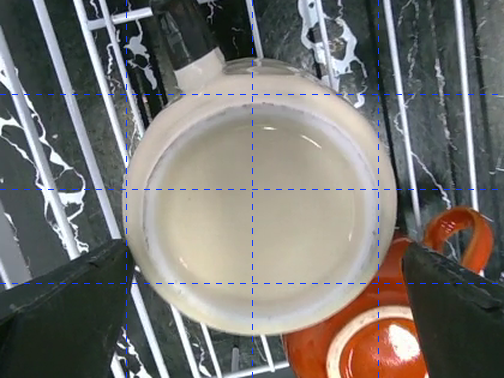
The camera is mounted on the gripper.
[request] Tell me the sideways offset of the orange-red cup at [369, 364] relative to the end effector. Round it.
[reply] Right: 0.04 metres.
